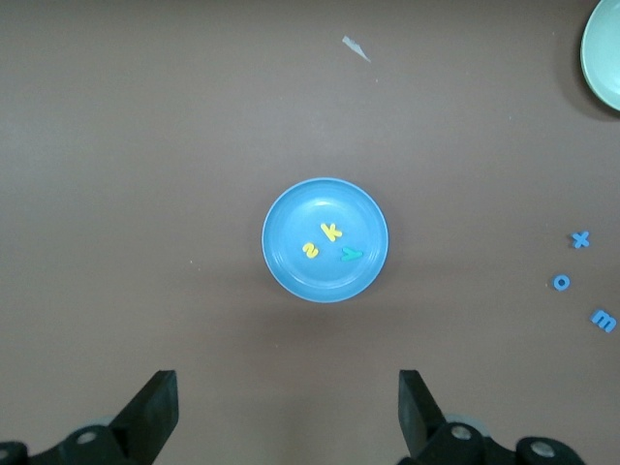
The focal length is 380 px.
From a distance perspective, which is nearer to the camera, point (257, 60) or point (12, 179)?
point (257, 60)

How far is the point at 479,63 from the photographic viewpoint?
569 millimetres

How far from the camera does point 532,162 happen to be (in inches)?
23.02

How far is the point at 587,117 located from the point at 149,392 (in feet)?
2.28

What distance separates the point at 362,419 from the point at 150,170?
0.55 metres

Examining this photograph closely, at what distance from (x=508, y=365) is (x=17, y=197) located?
87.1 centimetres

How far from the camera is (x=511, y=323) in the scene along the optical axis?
24.35 inches

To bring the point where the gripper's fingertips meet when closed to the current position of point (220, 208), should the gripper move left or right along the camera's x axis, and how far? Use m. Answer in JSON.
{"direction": "left", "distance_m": 0.141}

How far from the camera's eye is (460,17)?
22.10 inches

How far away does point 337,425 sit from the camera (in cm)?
65.3

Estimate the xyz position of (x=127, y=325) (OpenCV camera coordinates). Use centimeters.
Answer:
(-32.0, 15.2, 64.4)

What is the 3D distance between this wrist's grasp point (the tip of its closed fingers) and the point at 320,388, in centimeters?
52.1

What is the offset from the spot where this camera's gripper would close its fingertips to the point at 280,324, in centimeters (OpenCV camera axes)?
(-4.5, 8.5, 46.9)

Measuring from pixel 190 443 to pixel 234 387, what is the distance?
0.14m

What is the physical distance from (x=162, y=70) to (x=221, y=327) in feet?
1.41

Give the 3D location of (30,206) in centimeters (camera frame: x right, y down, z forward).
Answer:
(-47.4, -5.0, 62.4)

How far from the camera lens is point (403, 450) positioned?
25.73 inches

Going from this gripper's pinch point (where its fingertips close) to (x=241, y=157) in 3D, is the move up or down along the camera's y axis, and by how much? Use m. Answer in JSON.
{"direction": "up", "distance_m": 0.189}

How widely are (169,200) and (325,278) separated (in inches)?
11.30

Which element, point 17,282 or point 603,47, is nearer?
point 603,47

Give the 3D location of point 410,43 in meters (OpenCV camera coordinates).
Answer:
(0.148, -0.295, 0.569)

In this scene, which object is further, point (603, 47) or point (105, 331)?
point (105, 331)

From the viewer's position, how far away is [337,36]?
1.875 ft

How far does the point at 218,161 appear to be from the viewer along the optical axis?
1.977ft

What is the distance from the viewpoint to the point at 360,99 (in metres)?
0.58
